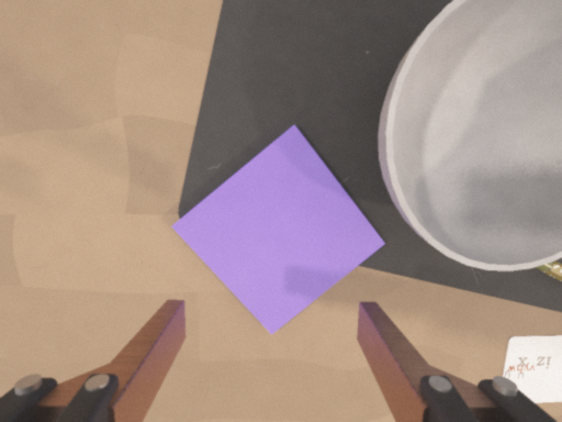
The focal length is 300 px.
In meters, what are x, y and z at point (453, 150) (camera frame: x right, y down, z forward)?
(0.104, -0.037, 0.179)

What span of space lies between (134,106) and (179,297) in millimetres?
114

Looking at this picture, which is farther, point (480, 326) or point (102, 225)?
point (480, 326)

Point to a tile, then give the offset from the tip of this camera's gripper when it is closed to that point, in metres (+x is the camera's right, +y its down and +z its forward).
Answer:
[280, 231], offset (0.003, -0.030, 0.061)

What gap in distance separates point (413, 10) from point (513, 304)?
20.2 centimetres

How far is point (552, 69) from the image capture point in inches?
6.22

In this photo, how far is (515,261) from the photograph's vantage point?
14.6 cm

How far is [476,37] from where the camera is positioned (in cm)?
15.3

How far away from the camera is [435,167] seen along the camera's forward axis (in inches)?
7.06

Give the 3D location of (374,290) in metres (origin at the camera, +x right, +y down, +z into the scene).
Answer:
(0.062, 0.052, 0.194)

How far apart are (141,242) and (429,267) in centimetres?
18.3

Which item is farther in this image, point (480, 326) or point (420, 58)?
point (480, 326)

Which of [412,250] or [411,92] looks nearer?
[411,92]

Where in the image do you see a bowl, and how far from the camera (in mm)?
(480,133), 178 mm

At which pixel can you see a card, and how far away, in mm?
(536, 366), 215 mm

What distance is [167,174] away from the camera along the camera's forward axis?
0.559ft

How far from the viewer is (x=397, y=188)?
13.1cm

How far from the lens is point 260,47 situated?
0.535 ft

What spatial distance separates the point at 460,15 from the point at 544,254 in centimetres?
12.1

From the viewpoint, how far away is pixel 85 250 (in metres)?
0.173
